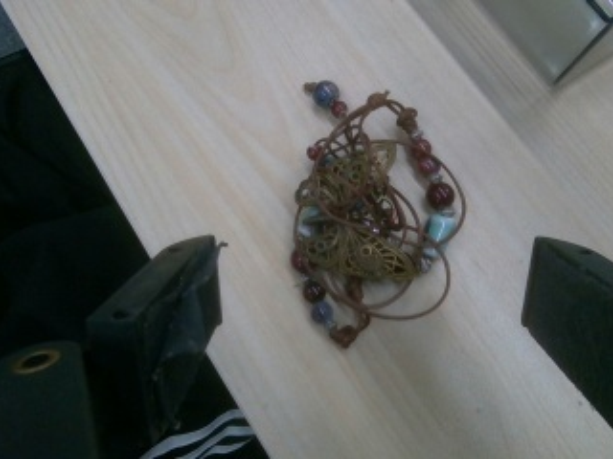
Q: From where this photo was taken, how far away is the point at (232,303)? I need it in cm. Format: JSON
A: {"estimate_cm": 14.8}
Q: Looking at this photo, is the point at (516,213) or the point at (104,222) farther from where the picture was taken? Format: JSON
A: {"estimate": "point at (104,222)"}
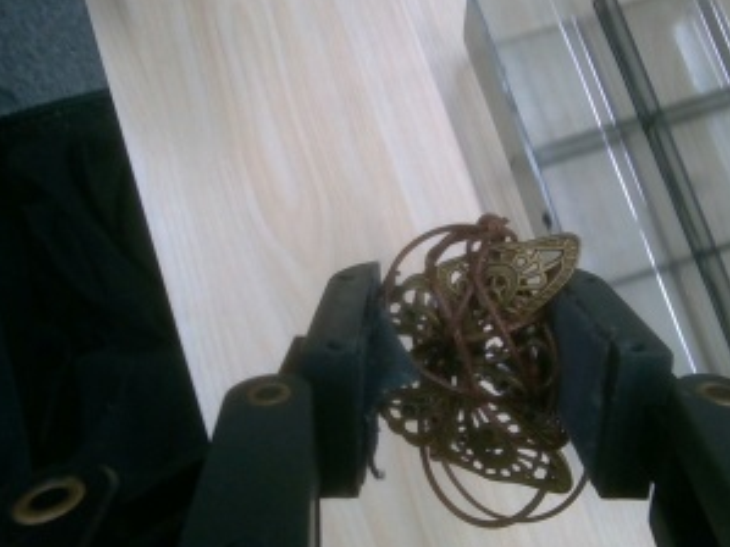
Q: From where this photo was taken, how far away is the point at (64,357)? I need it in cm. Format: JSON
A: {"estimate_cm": 31.7}
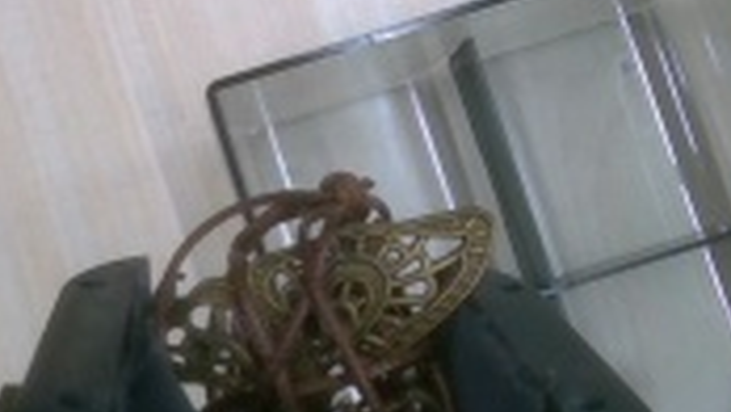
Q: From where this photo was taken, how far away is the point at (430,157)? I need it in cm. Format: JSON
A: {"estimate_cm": 23.7}
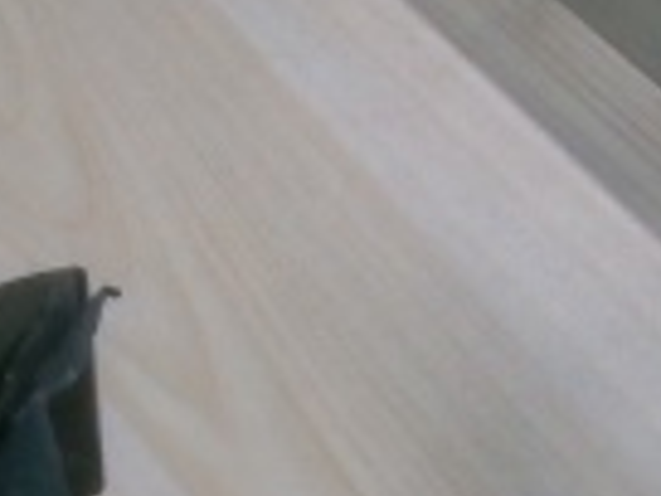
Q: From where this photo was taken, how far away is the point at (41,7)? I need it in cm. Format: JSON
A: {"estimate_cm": 22.8}
